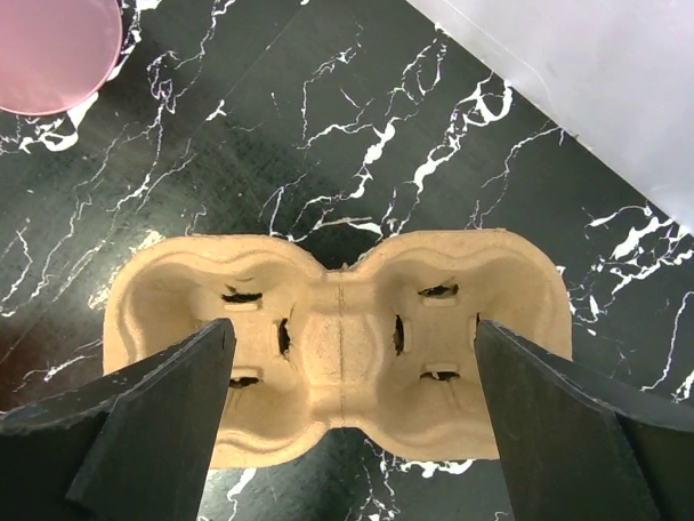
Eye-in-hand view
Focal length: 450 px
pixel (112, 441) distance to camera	8 cm
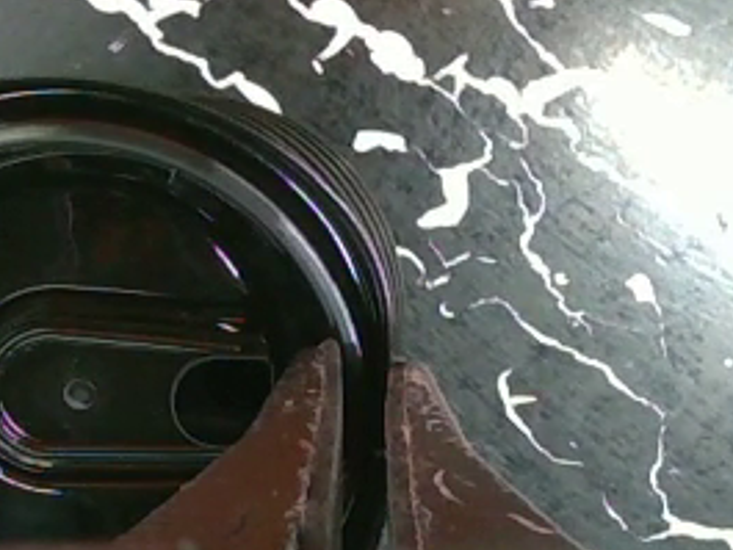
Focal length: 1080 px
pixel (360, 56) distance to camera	24 cm
